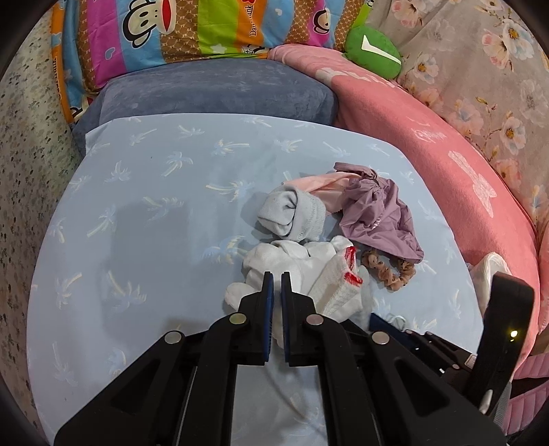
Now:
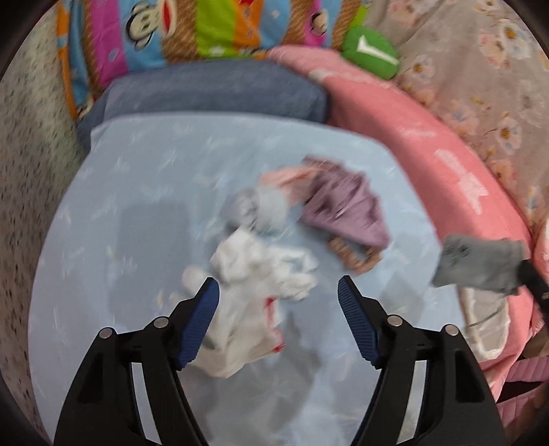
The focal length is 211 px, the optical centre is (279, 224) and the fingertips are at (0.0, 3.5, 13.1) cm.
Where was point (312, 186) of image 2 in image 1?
[343, 196]
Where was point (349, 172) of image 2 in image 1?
[380, 180]
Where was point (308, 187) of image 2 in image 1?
[339, 197]
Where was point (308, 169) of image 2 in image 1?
[337, 177]
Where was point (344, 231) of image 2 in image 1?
[381, 244]
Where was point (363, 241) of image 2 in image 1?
[399, 255]
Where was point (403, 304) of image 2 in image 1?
[433, 318]
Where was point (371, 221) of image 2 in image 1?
[403, 232]
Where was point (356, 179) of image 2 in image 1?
[386, 188]
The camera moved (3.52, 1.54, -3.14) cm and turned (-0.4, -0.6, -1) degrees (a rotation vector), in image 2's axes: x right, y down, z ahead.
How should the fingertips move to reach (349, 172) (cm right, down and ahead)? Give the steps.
In image 1: (380, 180)
Lens distortion: too large to triangulate
Depth ≈ 26.9 cm
Right of the camera ≈ 9.6 cm
Down from the camera ≈ -7.1 cm
Offset = (right, down, depth) − fingertips = (9.6, -7.1, 26.9) − (0.0, 3.5, 13.1) = (9.6, -10.6, 13.8) cm
If I closed now, would that point be between the fingertips? no
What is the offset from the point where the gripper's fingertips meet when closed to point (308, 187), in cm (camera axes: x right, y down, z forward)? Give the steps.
In image 1: (339, 197)
Lens distortion: small
Corrected for the turn = (339, 197) rotated by (0.4, 0.6, 1) degrees = (342, 196)
Disparity in x = 342 − 308 = 34 px
Pixels from centre = 342 − 279 = 63 px
Depth = (focal length × move right − pixels from centre × move ahead) / disparity = (211 × 3.52 − 63 × (-3.14)) / 34 = (742.72 − (-197.82)) / 34 = 940.54 / 34 = 27.7 cm
Right of the camera ≈ 4.0 cm
Down from the camera ≈ -4.9 cm
Offset = (right, down, depth) − fingertips = (4.0, -4.9, 27.7) − (0.0, 3.5, 13.1) = (4.0, -8.4, 14.6) cm
If I closed now, would that point be between the fingertips? no
